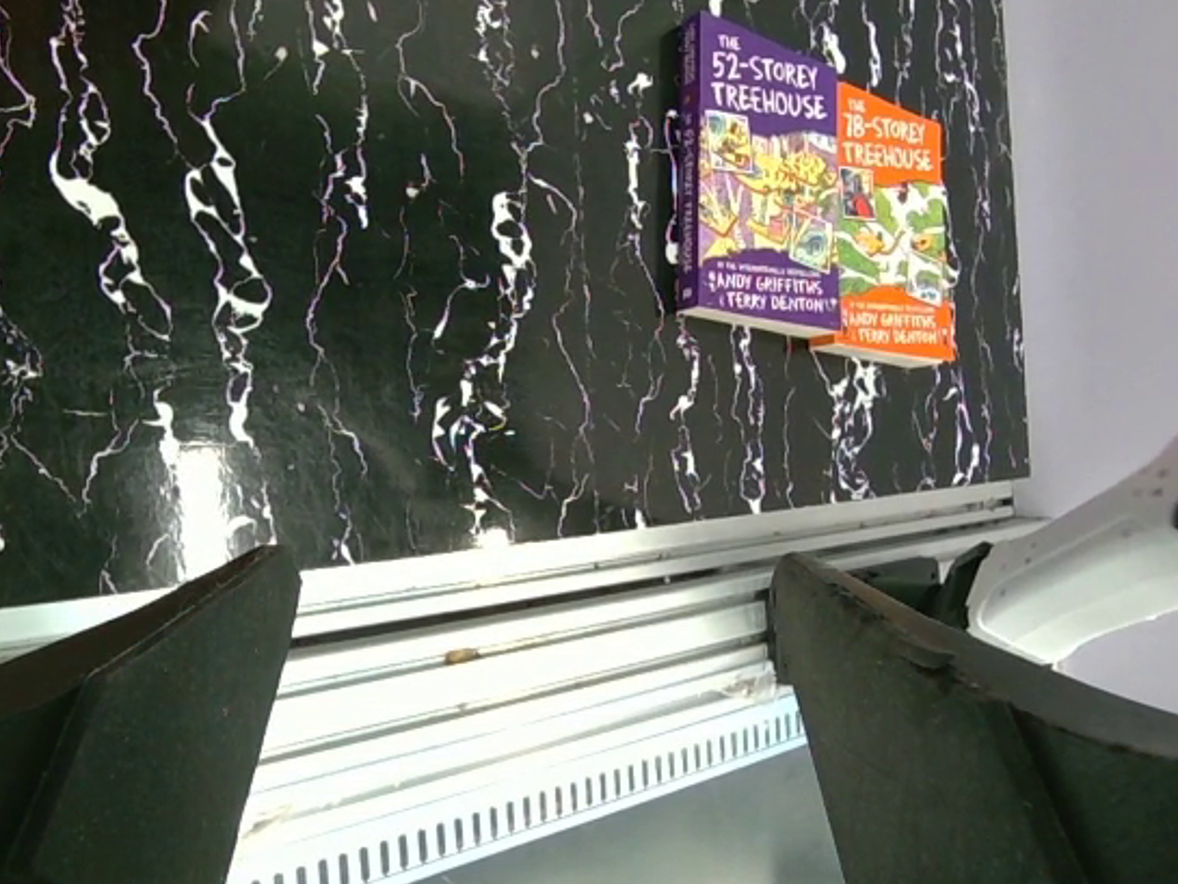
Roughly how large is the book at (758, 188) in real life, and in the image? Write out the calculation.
True size: about 20.1 cm
Opposite edges: (758, 35), (758, 325)
Size in the image = 325 - 35 = 290 px
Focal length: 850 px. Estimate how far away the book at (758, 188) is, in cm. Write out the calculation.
Distance = focal length * true size / size in the image = 850 * 20.1 / 290 = 58.9 cm
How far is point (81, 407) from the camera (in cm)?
36.6
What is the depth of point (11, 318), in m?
0.352
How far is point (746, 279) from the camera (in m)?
0.561
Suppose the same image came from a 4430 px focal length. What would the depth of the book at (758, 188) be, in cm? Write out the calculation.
Distance = focal length * true size / size in the image = 4430 * 20.1 / 290 = 307.0 cm
